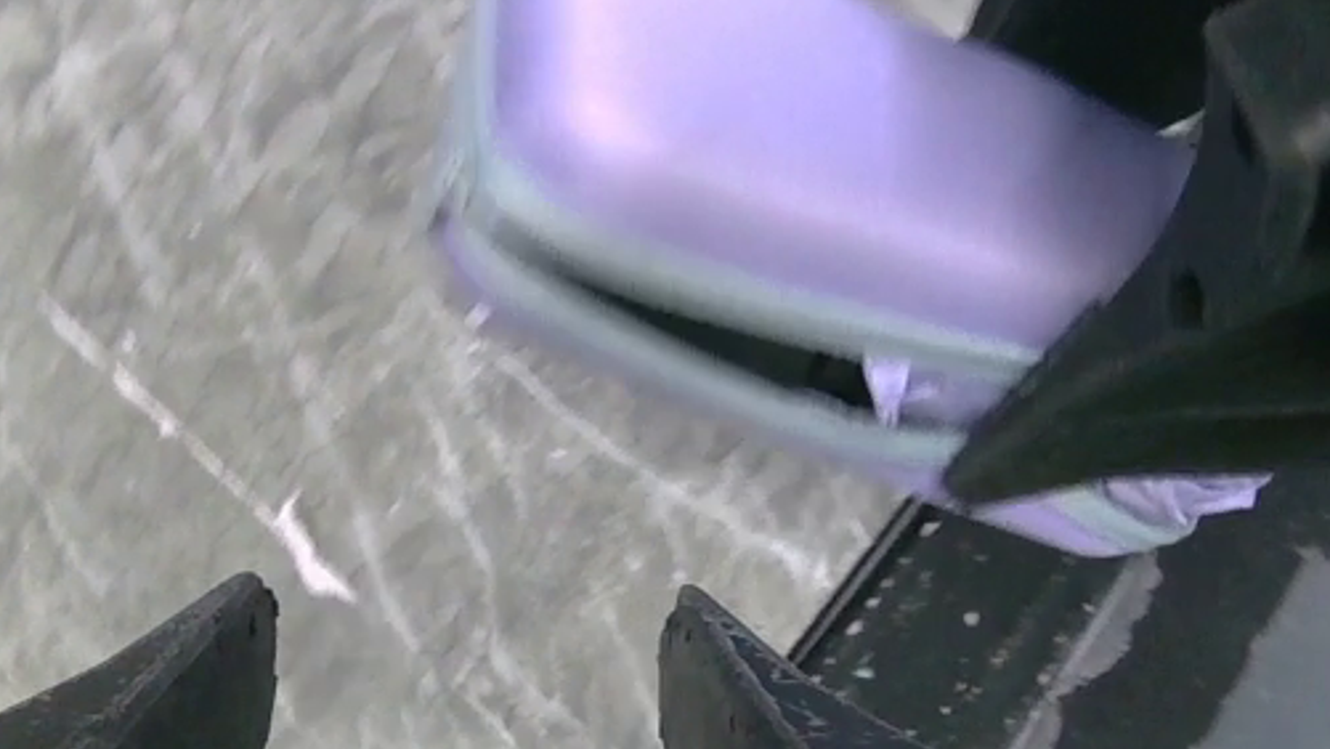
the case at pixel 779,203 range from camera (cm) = 16.2
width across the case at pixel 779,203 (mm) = 70
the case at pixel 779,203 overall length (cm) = 10.4
